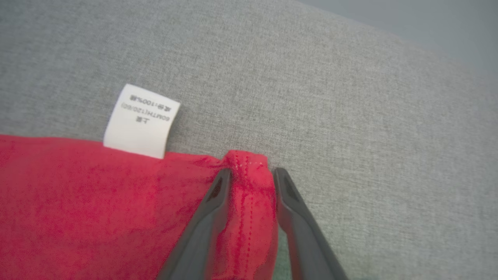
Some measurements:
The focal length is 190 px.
Measured across, the small white rectangular care label at [144, 113] comes to 1 inch.
The z-distance from the camera to the red cotton garment at [99, 202] is 3 inches.
The red cotton garment at [99, 202] and the small white rectangular care label at [144, 113] are 2 inches apart.
